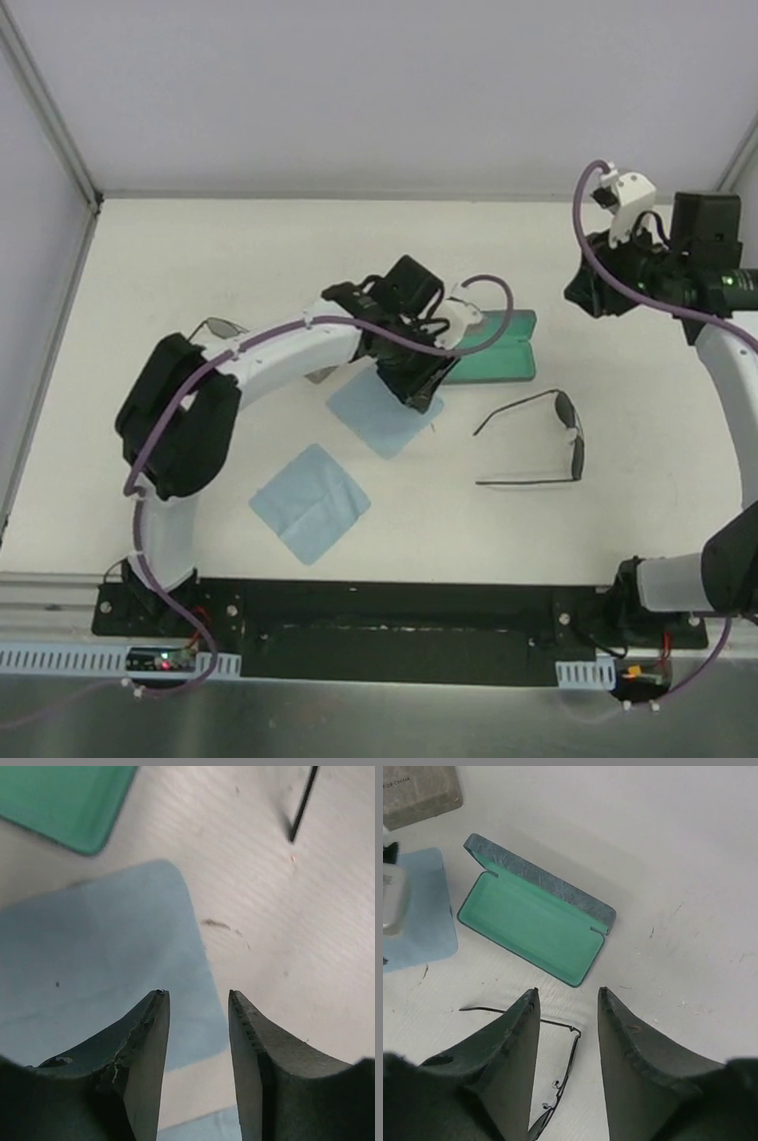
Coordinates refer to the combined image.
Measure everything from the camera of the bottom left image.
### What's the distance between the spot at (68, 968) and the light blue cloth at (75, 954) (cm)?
I'd say 1.0 cm.

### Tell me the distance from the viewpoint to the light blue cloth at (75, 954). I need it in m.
Roughly 0.190 m.

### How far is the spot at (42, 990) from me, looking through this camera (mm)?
About 195 mm from the camera.

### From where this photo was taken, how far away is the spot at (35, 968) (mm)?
189 mm.

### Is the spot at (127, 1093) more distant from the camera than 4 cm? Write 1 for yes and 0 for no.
1

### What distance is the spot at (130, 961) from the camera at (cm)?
It's 19.6 cm away.

